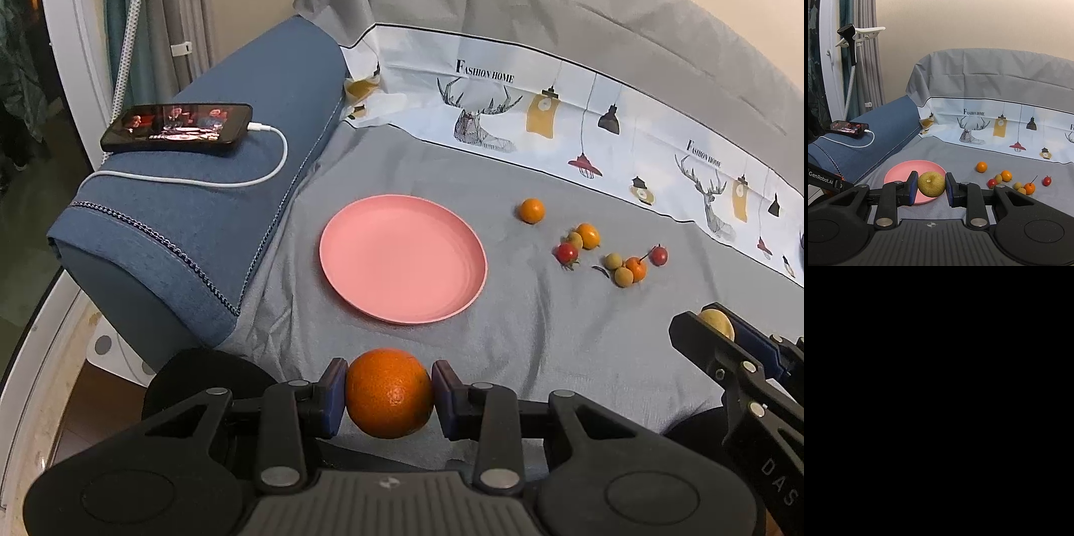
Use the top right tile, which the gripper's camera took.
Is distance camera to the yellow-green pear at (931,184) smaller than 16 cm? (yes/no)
Yes.

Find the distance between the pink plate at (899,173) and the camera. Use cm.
52.4 cm.

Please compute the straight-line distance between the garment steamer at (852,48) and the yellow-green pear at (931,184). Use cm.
97.7 cm.

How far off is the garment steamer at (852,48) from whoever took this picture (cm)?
74.7 cm.

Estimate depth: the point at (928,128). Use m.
0.856 m.

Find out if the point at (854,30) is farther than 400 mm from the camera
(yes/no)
Yes.

